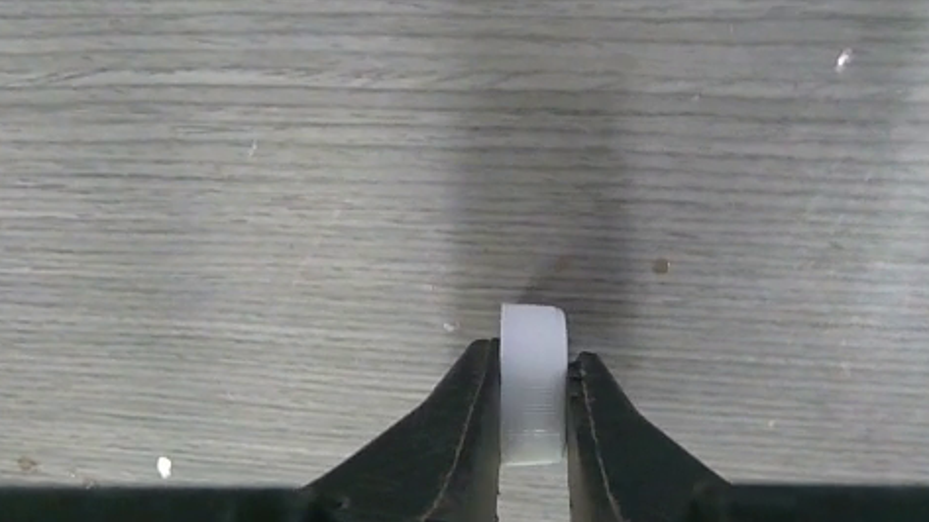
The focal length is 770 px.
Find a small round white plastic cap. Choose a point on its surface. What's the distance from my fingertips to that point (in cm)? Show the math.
Where the fingertips would meet: at (532, 366), depth ≈ 14.9 cm
Small round white plastic cap: at (533, 348), depth ≈ 13.5 cm
Forward = object depth - fingertip depth = 13.5 - 14.9 = -1.4 cm
Right of the fingertips ≈ 0.0 cm
Down from the fingertips ≈ -0.5 cm
Total distance = √(forward² + right² + down²) = √((-1.4)² + 0.0² + (-0.5)²) = 1.5 cm
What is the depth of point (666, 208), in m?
0.148
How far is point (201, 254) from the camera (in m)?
0.163
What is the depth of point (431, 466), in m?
0.088
